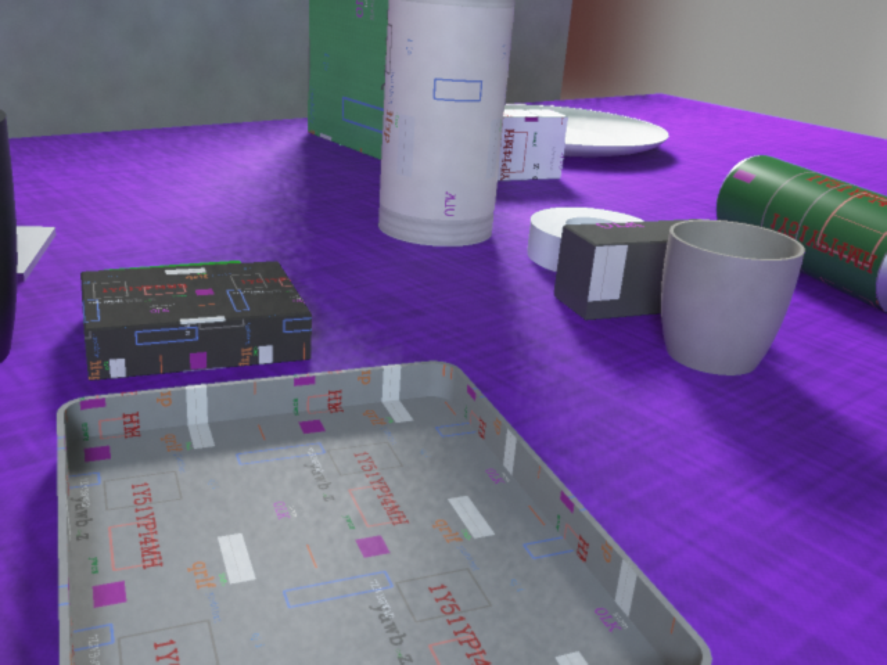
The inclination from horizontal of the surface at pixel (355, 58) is 90°.
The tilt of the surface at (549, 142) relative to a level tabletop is 90°.
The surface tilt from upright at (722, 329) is 9°.
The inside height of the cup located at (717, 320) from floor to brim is 47 mm.
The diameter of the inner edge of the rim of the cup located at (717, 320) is 50 mm.
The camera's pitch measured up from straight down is 67°.
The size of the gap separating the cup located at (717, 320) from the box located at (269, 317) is 145 mm.
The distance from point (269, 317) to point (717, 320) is 174 mm.
